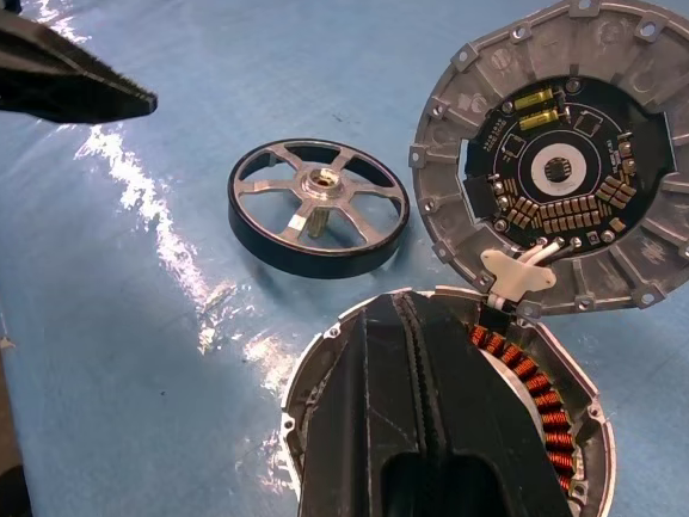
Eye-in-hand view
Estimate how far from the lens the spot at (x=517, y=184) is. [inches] The depth is 6.1 inches.
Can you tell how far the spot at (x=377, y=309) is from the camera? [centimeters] Around 9.3 centimeters.
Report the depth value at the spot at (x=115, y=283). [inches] I'd say 9.4 inches.
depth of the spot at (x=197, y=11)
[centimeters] Maybe 44.8 centimeters.
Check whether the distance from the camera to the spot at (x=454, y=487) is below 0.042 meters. no
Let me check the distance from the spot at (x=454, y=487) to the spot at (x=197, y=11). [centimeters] That's roughly 49.5 centimeters.
